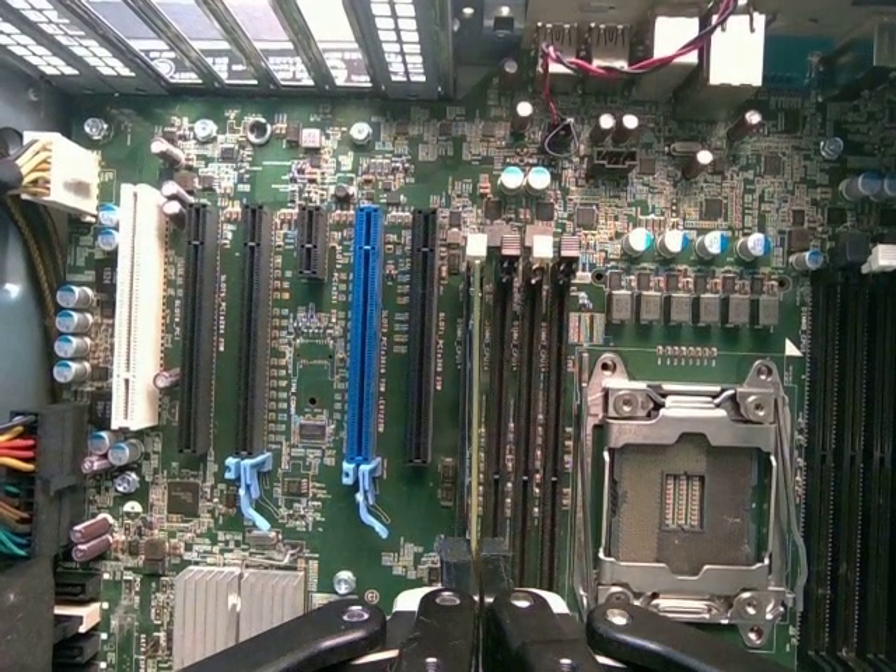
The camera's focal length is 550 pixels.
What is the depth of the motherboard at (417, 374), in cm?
19.9
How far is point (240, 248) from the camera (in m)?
0.205
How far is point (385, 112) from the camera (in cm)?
20.4
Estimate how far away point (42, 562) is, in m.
0.179
